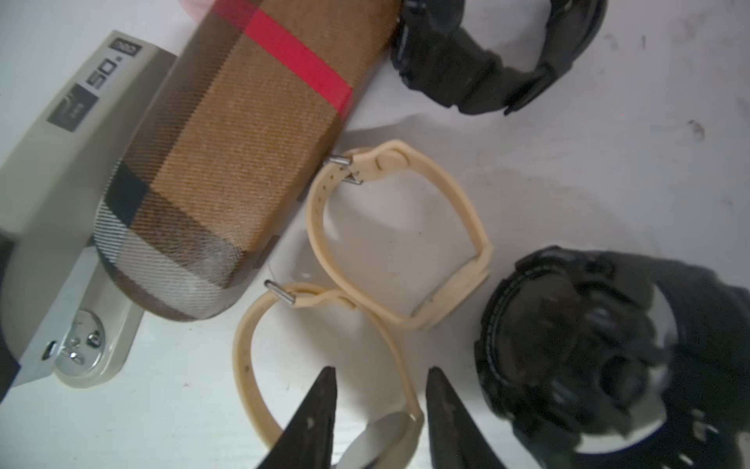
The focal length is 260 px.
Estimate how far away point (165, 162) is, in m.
0.092
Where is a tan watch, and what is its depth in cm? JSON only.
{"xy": [360, 167], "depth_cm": 10.8}
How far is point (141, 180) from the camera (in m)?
0.093
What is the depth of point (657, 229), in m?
0.104
